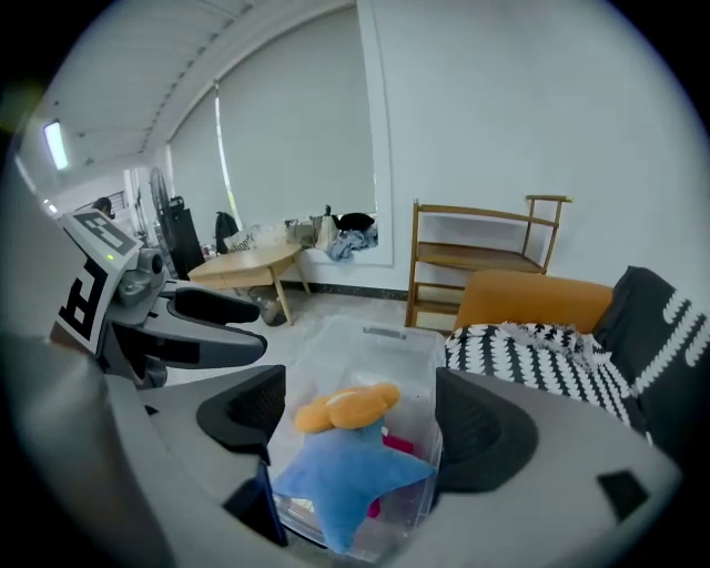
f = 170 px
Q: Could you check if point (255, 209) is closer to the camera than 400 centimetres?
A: Yes
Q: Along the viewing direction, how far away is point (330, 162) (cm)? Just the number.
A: 111.5
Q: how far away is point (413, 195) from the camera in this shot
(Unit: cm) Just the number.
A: 104.6
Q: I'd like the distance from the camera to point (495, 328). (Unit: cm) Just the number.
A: 37.6
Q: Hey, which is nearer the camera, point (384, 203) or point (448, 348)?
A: point (448, 348)
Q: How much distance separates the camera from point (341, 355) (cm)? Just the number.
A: 84.8
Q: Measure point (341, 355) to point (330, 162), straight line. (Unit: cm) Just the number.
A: 135.8
